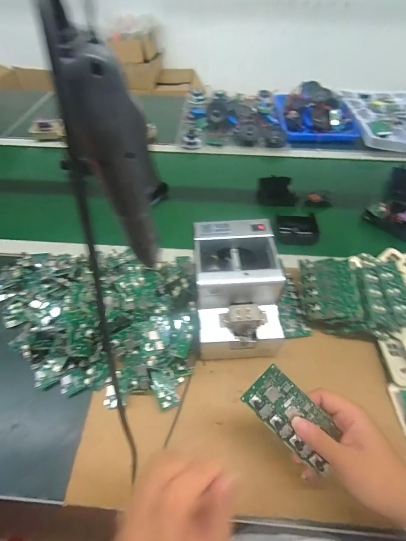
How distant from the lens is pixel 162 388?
422 mm

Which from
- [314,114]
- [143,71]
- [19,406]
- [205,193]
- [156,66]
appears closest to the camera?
[19,406]

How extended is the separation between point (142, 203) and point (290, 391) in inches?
10.18

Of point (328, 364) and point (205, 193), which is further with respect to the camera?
point (205, 193)

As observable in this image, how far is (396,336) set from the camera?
1.513 ft

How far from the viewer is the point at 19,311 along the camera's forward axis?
505mm

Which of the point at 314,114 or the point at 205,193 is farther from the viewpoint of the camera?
the point at 314,114

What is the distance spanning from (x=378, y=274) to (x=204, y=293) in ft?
1.057

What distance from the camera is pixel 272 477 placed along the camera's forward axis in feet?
1.236

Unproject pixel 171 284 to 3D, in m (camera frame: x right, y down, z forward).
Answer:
(-0.056, 0.025, 0.504)

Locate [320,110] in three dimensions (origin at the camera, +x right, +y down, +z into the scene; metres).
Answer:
(0.396, -0.539, 0.939)

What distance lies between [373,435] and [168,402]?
256 millimetres

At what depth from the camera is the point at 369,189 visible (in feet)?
2.765

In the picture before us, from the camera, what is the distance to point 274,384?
31.6 cm

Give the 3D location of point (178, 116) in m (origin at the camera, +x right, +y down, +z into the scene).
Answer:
(-0.092, -0.567, 1.032)

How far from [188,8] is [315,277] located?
8.026 feet

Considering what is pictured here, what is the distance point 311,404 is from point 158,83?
247.3 cm

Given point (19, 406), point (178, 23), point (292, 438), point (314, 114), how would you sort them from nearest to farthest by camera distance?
point (292, 438) < point (19, 406) < point (314, 114) < point (178, 23)

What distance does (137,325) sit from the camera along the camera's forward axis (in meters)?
0.450

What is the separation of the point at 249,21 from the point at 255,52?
199mm

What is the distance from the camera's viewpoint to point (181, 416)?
15.84 inches

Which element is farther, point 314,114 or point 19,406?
point 314,114

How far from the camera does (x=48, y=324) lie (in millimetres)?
483
